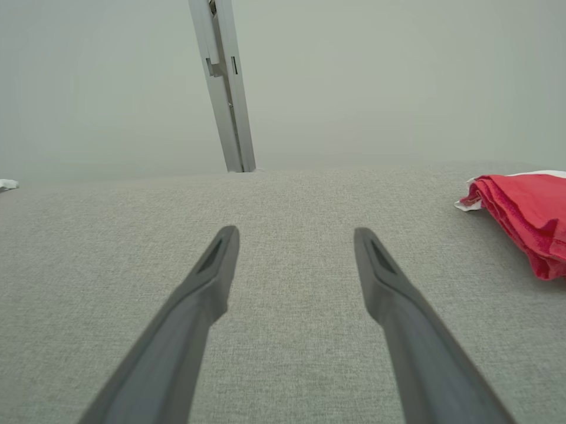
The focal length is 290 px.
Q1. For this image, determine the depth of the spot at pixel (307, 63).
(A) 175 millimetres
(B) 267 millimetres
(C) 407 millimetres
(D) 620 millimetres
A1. D

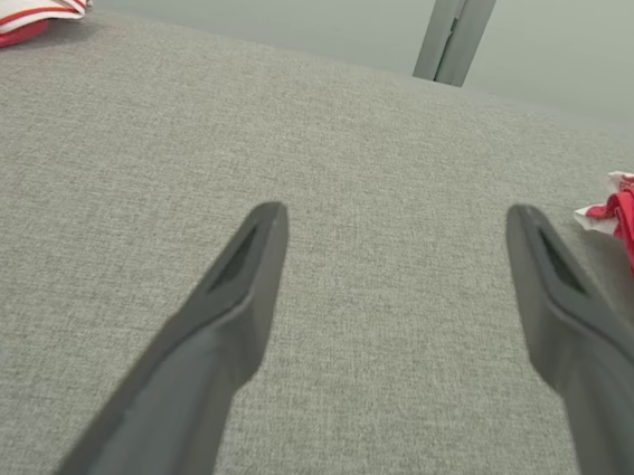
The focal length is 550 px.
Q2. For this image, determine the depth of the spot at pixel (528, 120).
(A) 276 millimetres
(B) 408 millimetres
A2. B

